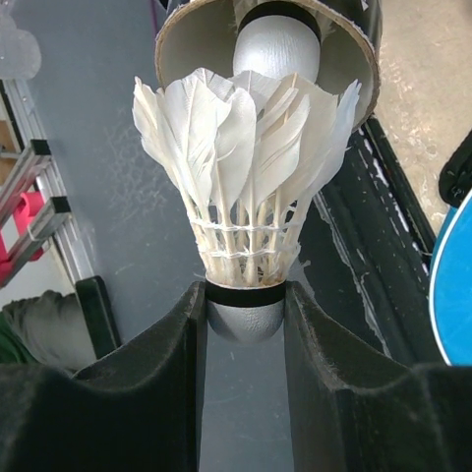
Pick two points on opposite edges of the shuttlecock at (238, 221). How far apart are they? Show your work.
Real size ≈ 7.8 cm
Edge pixels: (231, 337), (248, 70)
Size in the image = √((248 − 231)² + (337 − 70)²) = 268 px
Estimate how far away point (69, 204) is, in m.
0.71
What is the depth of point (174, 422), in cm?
6.9
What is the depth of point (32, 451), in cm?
3.2
